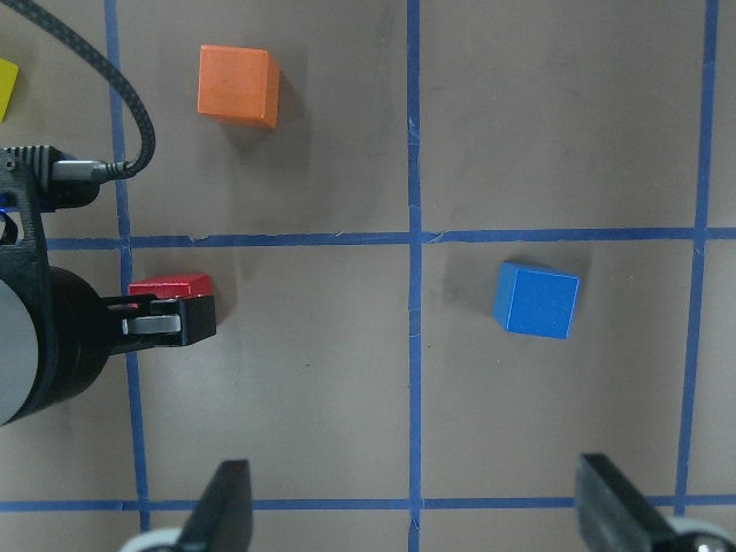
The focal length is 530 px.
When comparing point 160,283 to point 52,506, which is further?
point 52,506

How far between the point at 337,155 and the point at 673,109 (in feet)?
0.896

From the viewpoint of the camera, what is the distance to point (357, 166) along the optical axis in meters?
0.439

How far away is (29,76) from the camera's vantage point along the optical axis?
43.3cm

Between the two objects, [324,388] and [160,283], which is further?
[324,388]

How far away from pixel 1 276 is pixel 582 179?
15.81 inches

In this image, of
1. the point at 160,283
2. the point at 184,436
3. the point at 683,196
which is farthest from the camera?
the point at 184,436

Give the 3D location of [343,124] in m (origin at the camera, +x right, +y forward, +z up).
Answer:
(-0.022, 0.435, 0.123)

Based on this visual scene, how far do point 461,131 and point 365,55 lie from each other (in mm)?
98

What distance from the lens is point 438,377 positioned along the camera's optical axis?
1.518 ft

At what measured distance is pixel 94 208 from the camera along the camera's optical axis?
0.447m

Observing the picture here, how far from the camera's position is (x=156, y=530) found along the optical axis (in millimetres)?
487

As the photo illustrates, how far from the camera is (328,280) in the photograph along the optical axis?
45.3 cm

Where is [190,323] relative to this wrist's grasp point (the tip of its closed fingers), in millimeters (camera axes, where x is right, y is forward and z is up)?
(-123, 171, 28)

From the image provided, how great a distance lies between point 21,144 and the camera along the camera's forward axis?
440mm

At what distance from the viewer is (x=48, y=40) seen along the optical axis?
429mm

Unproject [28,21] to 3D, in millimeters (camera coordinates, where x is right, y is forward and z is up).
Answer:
(-276, 427, 205)

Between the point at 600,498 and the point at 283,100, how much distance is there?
38.3 cm

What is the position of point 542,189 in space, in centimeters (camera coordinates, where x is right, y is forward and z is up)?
(14.1, 43.9, 7.1)

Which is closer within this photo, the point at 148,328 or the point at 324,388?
the point at 148,328

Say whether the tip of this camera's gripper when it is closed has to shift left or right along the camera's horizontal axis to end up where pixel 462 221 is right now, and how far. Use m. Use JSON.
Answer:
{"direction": "right", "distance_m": 0.065}

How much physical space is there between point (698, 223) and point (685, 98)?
10.2cm

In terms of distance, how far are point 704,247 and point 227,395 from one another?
16.67 inches

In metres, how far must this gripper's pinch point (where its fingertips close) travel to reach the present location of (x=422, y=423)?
0.318

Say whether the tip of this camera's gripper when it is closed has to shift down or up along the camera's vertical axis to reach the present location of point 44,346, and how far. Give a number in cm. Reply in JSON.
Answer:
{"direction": "up", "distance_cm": 2.6}

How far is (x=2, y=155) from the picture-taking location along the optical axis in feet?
0.867

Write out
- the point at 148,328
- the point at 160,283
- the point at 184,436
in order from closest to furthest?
the point at 148,328, the point at 160,283, the point at 184,436
